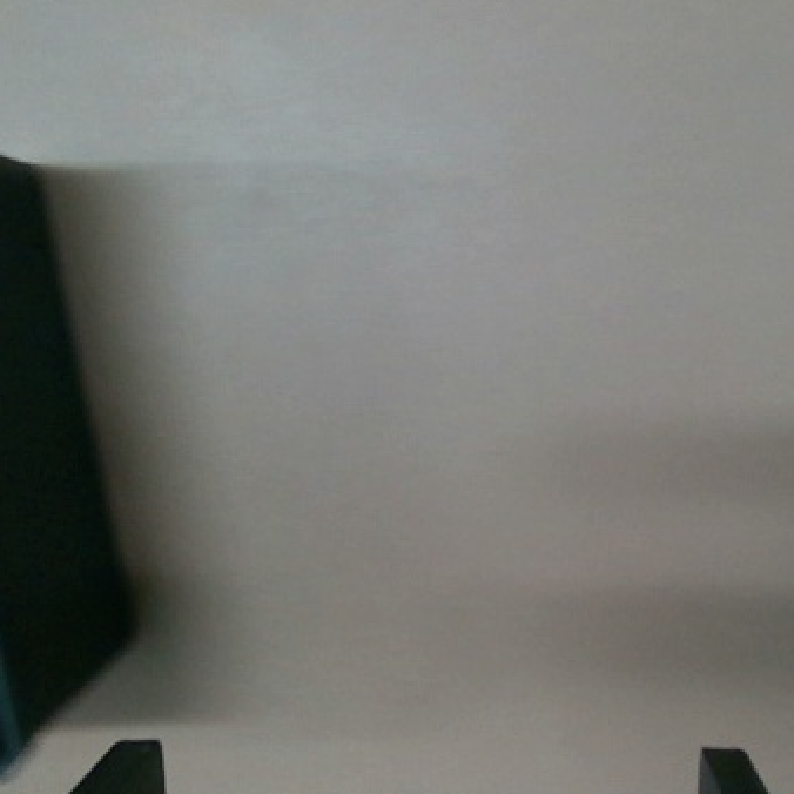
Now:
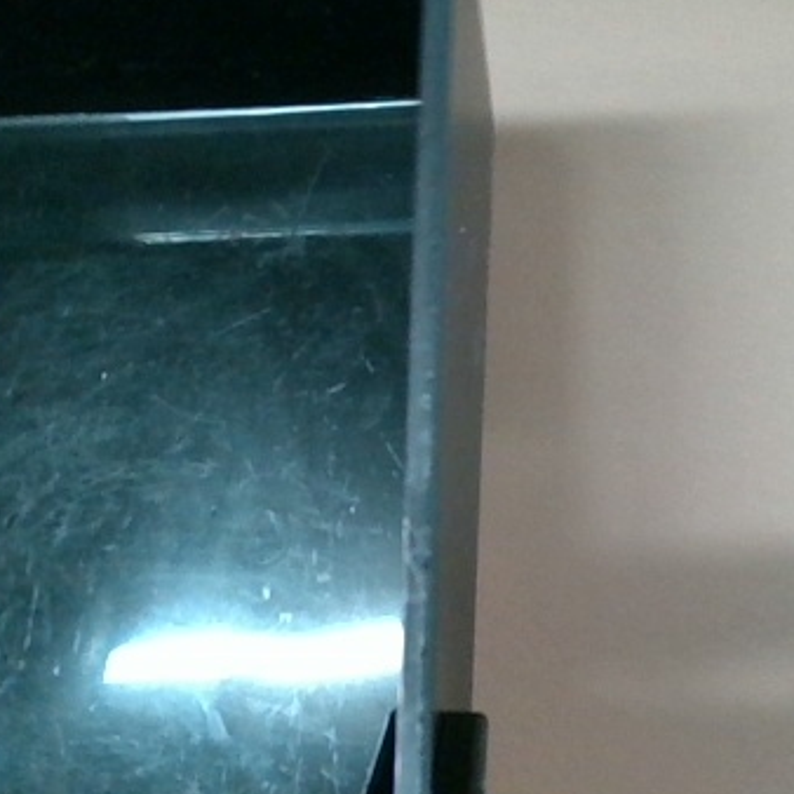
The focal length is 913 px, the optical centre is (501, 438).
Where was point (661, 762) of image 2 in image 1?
[566, 448]
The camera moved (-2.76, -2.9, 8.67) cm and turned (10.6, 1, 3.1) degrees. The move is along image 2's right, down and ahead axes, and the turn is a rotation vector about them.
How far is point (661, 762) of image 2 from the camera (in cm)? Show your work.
Same point in image 1: (566, 448)
Lens distortion: small
Without the rotation = (566, 448) rotated by (-10.6, -1, -3.1) degrees = (556, 616)
Disparity in y = 616 - 762 = -146 px
Pixels from centre = 616 - 438 = 178 px
Depth = (focal length * move down - pixels from centre * move ahead) / disparity = (913 * (-2.9) - 178 * 8.67) / (-146) = (-2647.7 - 1543.26) / (-146) = -4190.96 / (-146) = 28.7 cm
